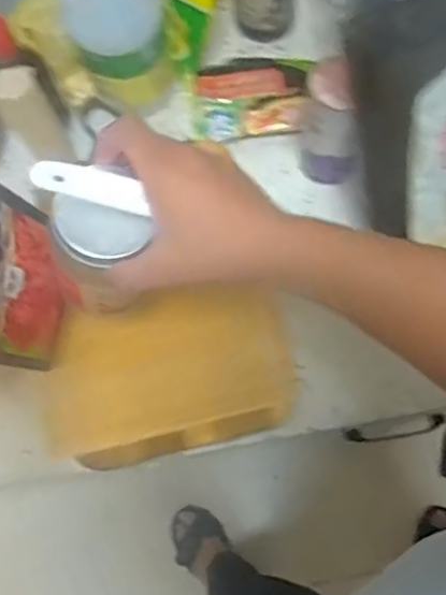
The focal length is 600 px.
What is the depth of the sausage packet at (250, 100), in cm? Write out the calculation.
Endpoints: (191, 95), (305, 95)
True span ~ 12.2 cm
Apparent span = 305 - 191 = 114 px
Depth = focal length * true span / apparent span = 600 * 12.2 / 114 = 64.2 cm
